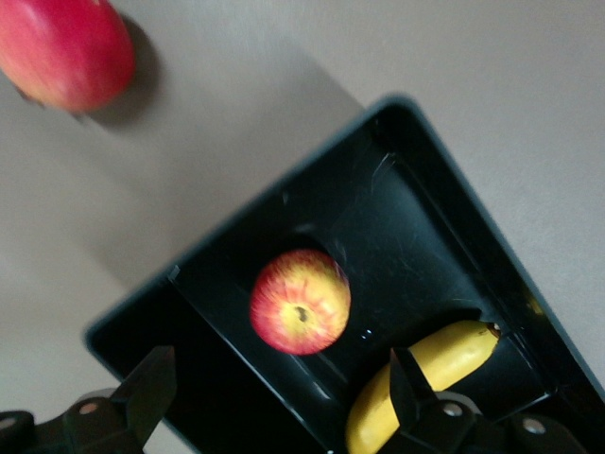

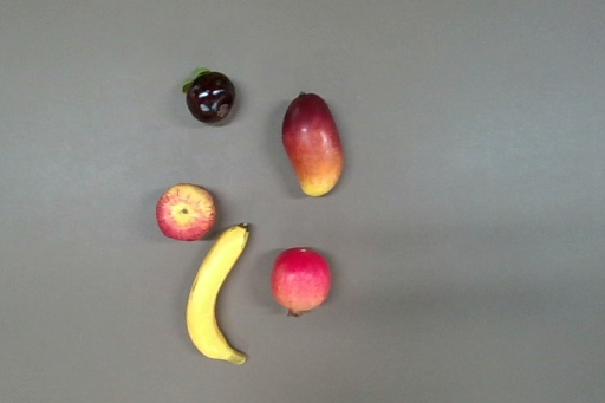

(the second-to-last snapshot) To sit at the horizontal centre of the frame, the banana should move left.
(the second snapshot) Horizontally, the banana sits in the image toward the left.
